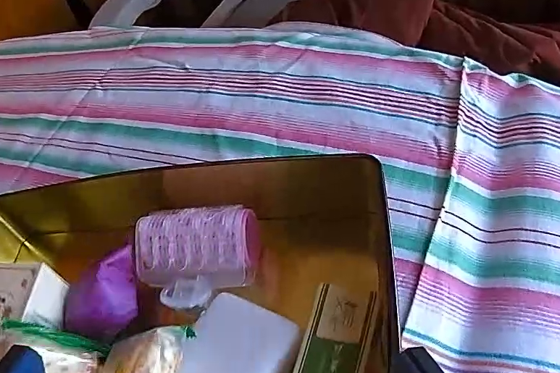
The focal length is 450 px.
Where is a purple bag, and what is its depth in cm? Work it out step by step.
Pixel: (103, 298)
Edges: (87, 270), (128, 324)
Span in pixels = sqrt((128 - 87)^2 + (324 - 270)^2) = 68 px
Physical span ≈ 3.8 cm
Depth = focal length * physical span / span in pixels = 450 * 3.8 / 68 = 25.1 cm
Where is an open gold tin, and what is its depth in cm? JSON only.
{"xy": [189, 178], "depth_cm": 25.4}
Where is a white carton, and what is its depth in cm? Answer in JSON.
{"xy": [1, 316], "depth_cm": 22.7}
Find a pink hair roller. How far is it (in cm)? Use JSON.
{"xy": [197, 247], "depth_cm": 23.5}
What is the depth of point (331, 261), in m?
0.241
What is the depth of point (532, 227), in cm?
21.1
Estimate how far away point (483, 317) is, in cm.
20.0
